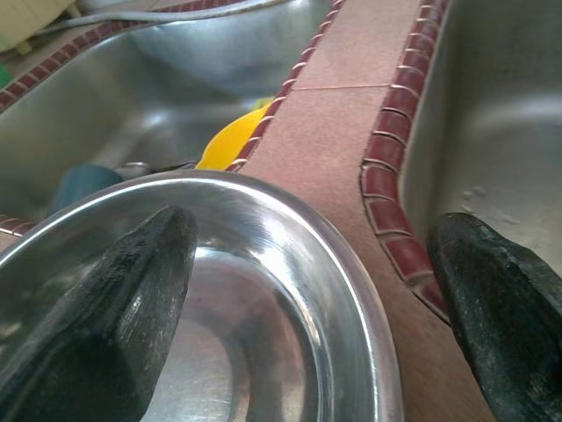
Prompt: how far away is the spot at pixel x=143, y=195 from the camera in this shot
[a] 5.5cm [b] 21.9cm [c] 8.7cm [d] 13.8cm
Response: [d]

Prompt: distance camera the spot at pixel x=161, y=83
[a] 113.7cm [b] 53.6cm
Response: [b]

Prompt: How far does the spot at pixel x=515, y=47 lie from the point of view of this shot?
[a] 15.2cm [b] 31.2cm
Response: [b]

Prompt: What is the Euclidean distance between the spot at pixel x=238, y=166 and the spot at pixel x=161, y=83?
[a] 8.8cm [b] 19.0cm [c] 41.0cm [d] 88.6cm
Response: [c]

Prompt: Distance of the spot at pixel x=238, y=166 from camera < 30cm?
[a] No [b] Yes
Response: [b]

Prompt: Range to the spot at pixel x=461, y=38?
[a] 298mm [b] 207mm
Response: [a]

